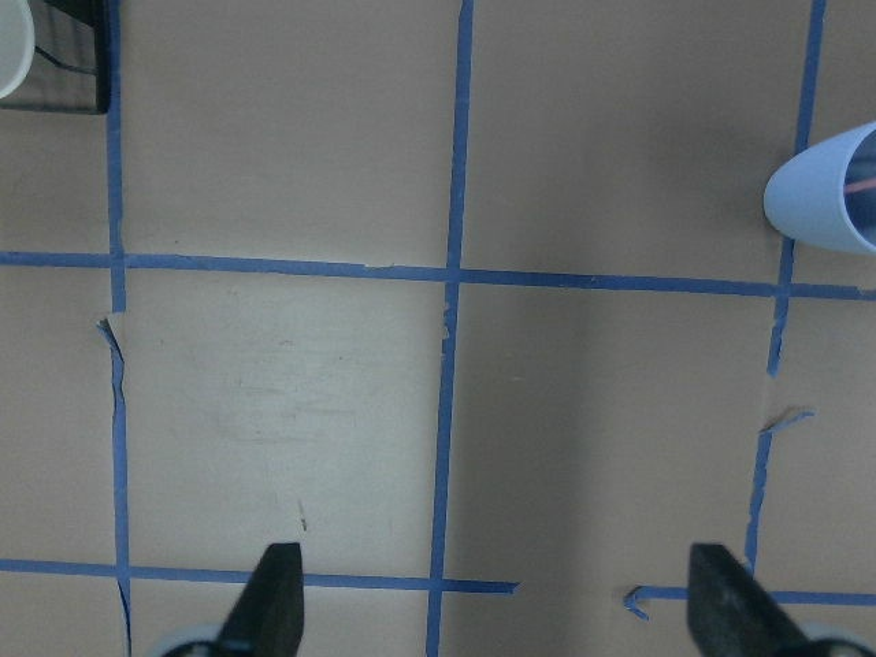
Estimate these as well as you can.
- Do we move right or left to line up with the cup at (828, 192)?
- right
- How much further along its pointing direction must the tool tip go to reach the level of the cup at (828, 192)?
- approx. 8.4 inches
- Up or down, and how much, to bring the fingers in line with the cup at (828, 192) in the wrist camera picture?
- up by 4.4 inches
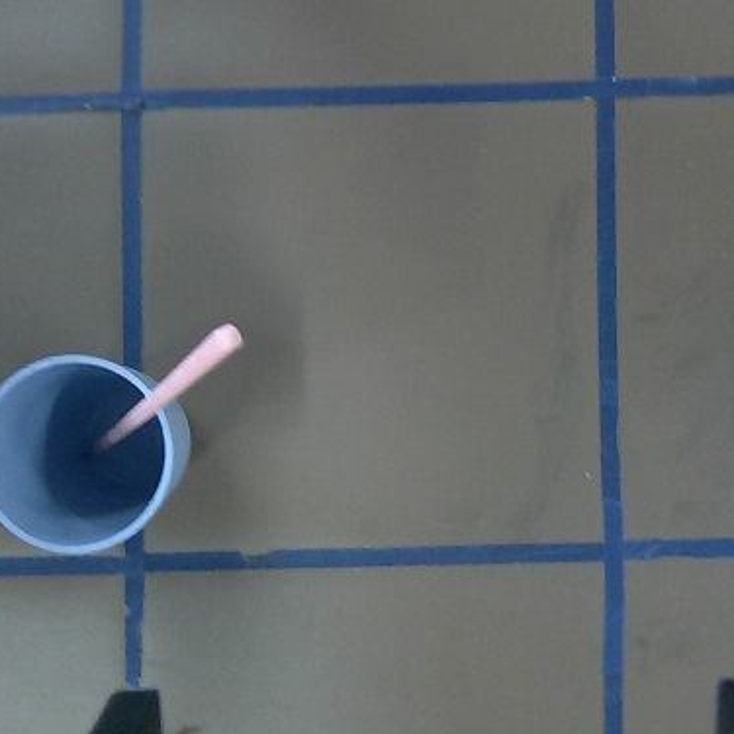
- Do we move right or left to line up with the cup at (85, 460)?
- left
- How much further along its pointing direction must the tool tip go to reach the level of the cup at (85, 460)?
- approx. 12.0 inches
